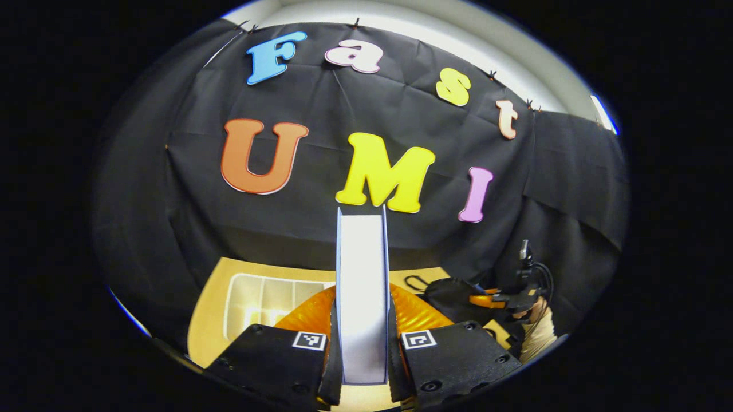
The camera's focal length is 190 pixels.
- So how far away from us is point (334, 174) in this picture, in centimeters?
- 62.3 cm
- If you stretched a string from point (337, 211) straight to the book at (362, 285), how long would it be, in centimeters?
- 56.6 cm
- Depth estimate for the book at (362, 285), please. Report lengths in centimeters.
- 11.2 cm
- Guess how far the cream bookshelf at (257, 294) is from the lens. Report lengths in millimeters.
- 385 mm
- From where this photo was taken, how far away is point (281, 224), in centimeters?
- 61.0 cm
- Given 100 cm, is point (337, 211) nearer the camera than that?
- yes
